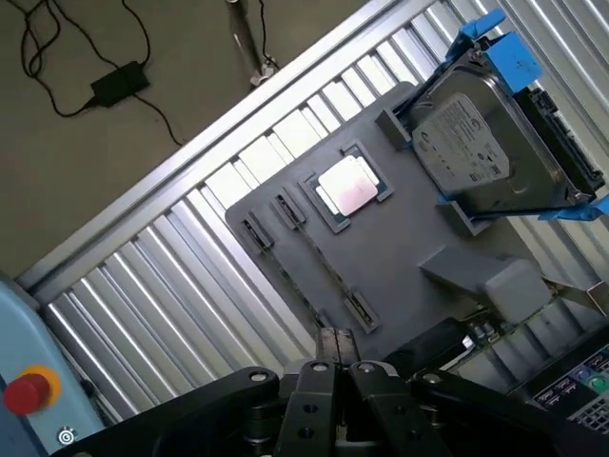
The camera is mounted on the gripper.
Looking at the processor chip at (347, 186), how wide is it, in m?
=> about 0.050 m
